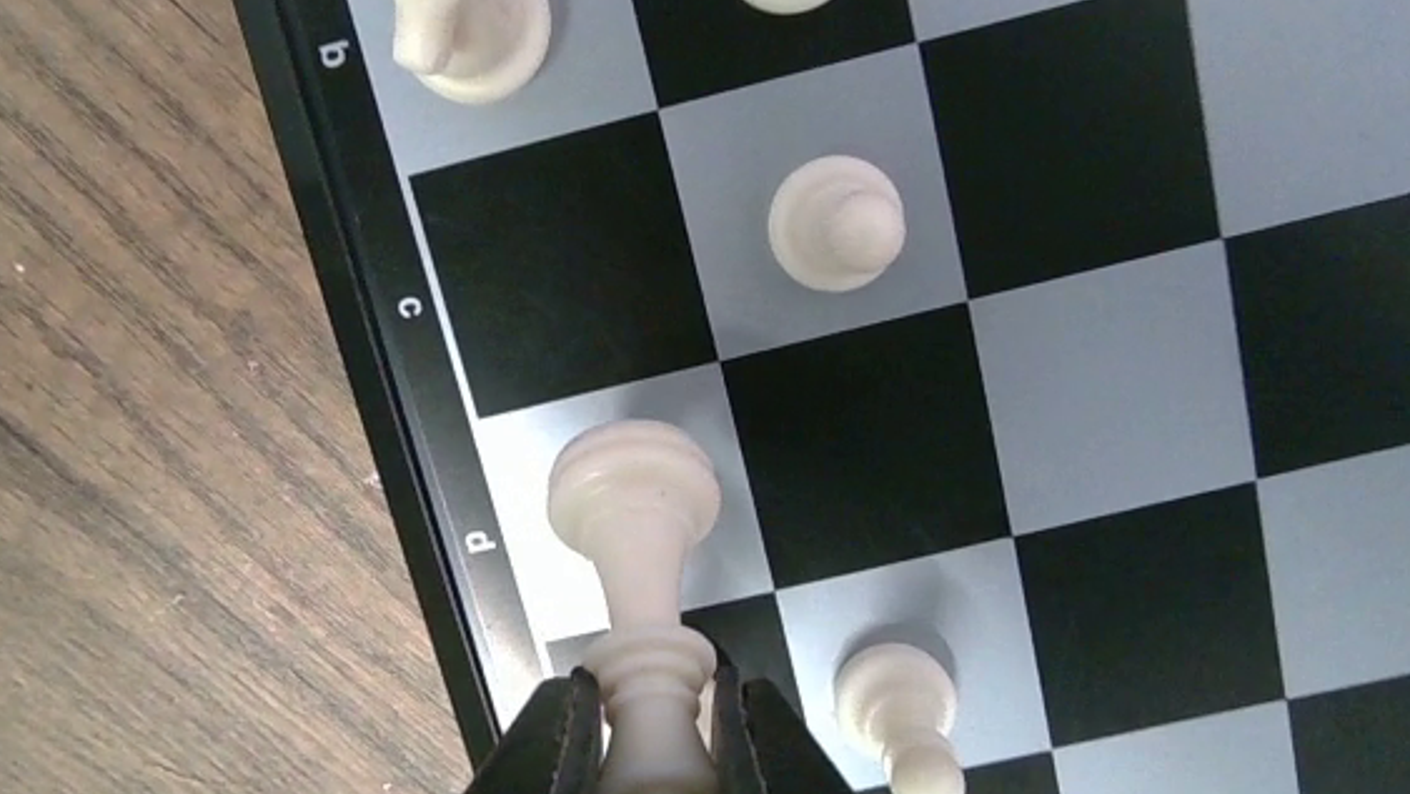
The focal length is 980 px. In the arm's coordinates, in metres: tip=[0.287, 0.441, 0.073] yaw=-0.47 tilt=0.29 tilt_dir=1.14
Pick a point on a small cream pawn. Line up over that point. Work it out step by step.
Small cream pawn: pixel (835, 224)
Going straight down, the gripper lands at: (654, 733)
Gap right in the image: about 0.018 m
Gap up in the image: about 0.048 m
Image right, in the arm's axes = (cos(yaw), sin(yaw)) = (cos(-0.47), sin(-0.47)) = (0.892, -0.453)
Image up, in the arm's axes = (-sin(yaw), cos(yaw)) = (0.453, 0.892)
Move = gap right * image right + gap up * image up = 0.018 * (0.892, -0.453) + 0.048 * (0.453, 0.892) = (0.038, 0.035) m
New position = tip + move = (0.287, 0.441) + (0.038, 0.035) = (0.325, 0.476) m
Length of the move = sqrt(0.038^2 + 0.035^2) = 0.052 m
Lined up before moving (within 0.02 m)? 0.052 >= 0.02, so no
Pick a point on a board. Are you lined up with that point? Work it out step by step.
Board: pixel (1108, 454)
Going straight down, the gripper lands at: (654, 733)
Gap right in the image: about 0.057 m
Gap up in the image: about 0.020 m
Image right, in the arm's axes = (cos(yaw), sin(yaw)) = (cos(-0.47), sin(-0.47)) = (0.892, -0.453)
Image up, in the arm's axes = (-sin(yaw), cos(yaw)) = (0.453, 0.892)
Move = gap right * image right + gap up * image up = 0.057 * (0.892, -0.453) + 0.020 * (0.453, 0.892) = (0.060, -0.008) m
New position = tip + move = (0.287, 0.441) + (0.060, -0.008) = (0.347, 0.433) m
Length of the move = sqrt(0.060^2 + (-0.008)^2) = 0.061 m
Lined up (within 0.02 m)? 0.061 >= 0.02, so no
